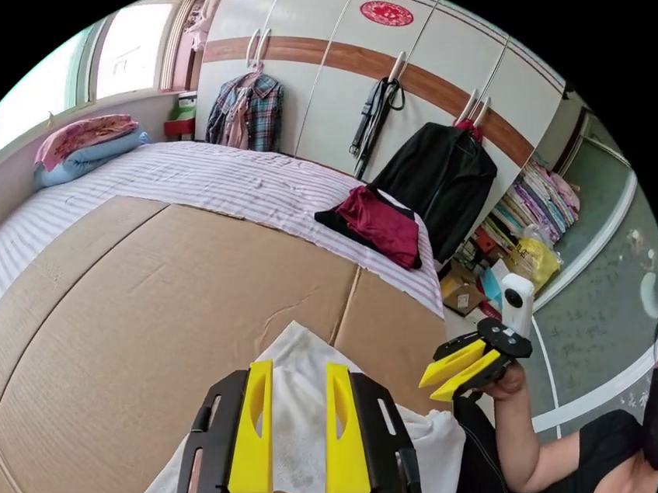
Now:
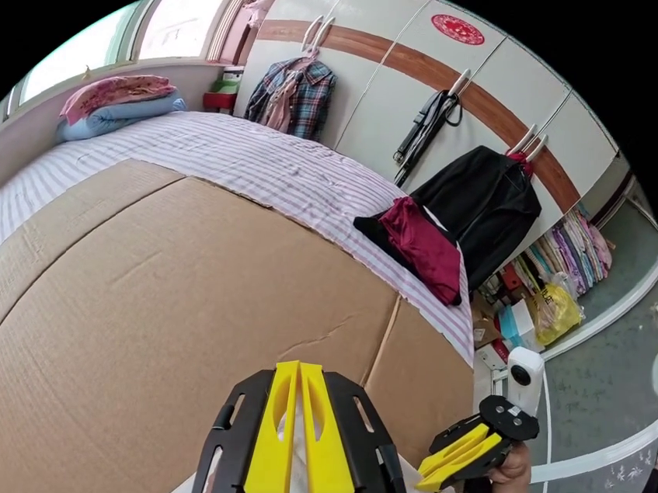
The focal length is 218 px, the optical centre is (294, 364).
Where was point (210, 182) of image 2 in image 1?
[190, 206]
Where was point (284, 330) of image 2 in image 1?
[268, 303]
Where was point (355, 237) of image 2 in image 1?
[317, 229]
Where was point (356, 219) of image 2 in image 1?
[317, 214]
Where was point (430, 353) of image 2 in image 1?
[394, 307]
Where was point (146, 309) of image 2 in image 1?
[162, 304]
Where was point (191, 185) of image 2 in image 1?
[175, 210]
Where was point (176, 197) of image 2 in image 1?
[166, 222]
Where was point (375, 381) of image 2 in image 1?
[345, 331]
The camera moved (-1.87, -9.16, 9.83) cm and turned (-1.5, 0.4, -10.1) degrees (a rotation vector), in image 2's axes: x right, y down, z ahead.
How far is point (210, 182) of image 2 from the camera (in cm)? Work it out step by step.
Match in image 1: (190, 206)
Lens distortion: too large to triangulate
Estimated depth ≈ 43.4 cm
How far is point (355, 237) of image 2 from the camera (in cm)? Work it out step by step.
Match in image 1: (317, 229)
Lens distortion: too large to triangulate
Estimated depth ≈ 54.0 cm
